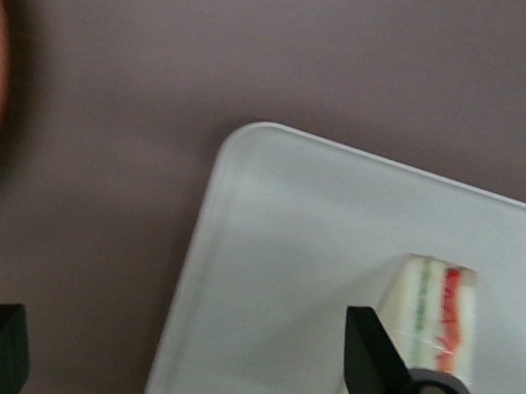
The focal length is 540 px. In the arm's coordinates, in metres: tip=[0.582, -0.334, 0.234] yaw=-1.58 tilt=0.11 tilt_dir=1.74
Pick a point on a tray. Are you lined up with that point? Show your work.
Tray: at (267, 270)
Going straight down, the gripper lands at: (245, 154)
Error right in the picture ≈ 0.016 m
Error up in the picture ≈ -0.089 m
Picture right, in the arm's axes = (cos(yaw), sin(yaw)) = (cos(-1.58), sin(-1.58)) = (-0.009, -1.000)
Picture up, in the arm's axes = (-sin(yaw), cos(yaw)) = (1.000, -0.009)
Move = error right × picture right + error up × picture up = 0.016 × (-0.009, -1.000) + (-0.089) × (1.000, -0.009) = (-0.089, -0.015) m
Goal = tip + move = (0.582, -0.334) + (-0.089, -0.015) = (0.493, -0.349) m
Distance to move = √((-0.089)² + (-0.015)²) = 0.090 m
Lined up (within 0.02 m)? 0.090 ≥ 0.02, so no
